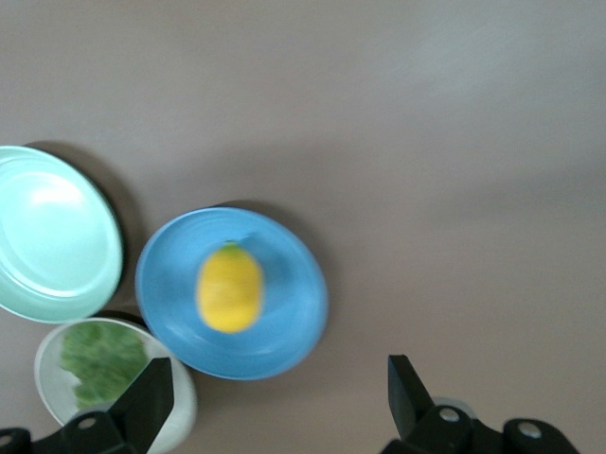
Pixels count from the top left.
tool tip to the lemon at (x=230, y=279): 198 millimeters.
